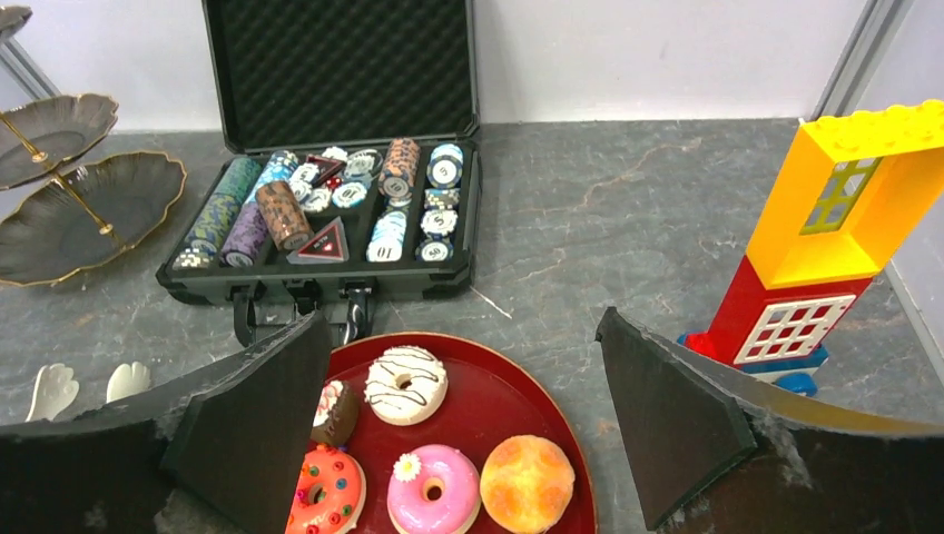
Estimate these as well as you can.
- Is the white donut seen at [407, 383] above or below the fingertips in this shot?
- Below.
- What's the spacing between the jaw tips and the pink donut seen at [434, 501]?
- About 0.246 m.
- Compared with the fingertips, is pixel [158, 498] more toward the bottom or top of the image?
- Bottom.
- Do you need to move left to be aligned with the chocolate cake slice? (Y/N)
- Y.
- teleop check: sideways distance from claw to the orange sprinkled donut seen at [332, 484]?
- 0.100 m left.
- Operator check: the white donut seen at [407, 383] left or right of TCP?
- Left.
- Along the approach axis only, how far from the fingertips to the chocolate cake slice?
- About 0.078 m.
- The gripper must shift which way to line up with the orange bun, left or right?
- Right.
